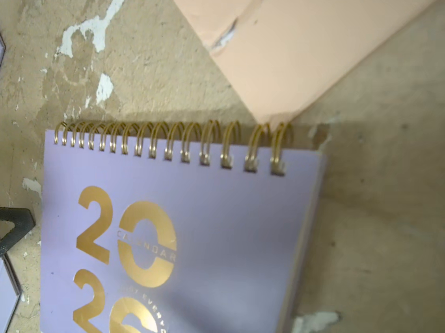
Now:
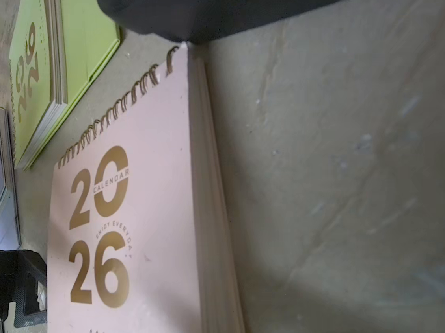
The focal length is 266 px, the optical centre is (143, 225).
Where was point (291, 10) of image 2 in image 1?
out of view
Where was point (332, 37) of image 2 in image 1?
out of view
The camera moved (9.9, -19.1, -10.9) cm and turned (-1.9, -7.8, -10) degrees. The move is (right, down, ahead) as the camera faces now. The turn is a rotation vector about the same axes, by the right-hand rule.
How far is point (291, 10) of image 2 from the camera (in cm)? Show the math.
Same point in image 1: out of view, so can't triangulate
Estimated depth: about 8.5 cm
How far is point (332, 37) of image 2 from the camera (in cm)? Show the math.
Same point in image 1: out of view, so can't triangulate
Estimated depth: about 8.3 cm
